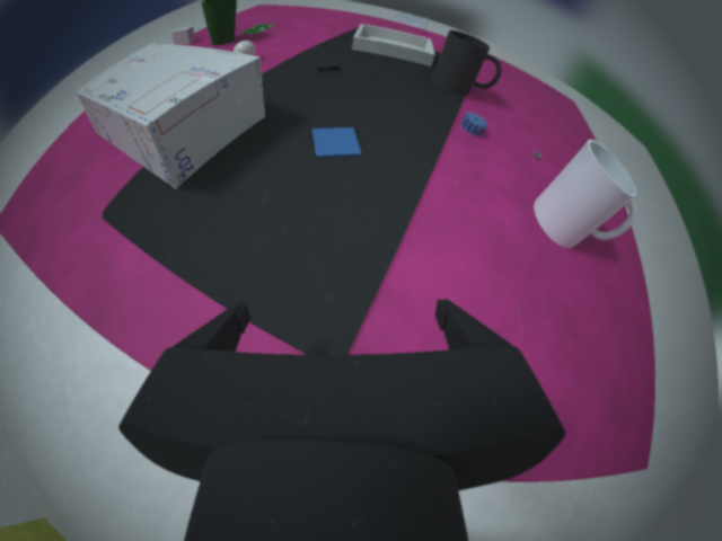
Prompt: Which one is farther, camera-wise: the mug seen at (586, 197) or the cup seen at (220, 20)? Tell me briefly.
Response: the cup

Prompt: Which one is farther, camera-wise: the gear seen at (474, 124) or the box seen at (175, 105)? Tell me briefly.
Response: the gear

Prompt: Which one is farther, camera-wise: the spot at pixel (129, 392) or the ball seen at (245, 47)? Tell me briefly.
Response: the spot at pixel (129, 392)

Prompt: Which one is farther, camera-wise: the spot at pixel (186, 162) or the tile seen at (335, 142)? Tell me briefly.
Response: the tile seen at (335, 142)

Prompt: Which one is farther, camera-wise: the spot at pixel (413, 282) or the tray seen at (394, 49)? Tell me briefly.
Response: the tray seen at (394, 49)

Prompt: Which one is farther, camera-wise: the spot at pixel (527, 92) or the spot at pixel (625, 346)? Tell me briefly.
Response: the spot at pixel (527, 92)

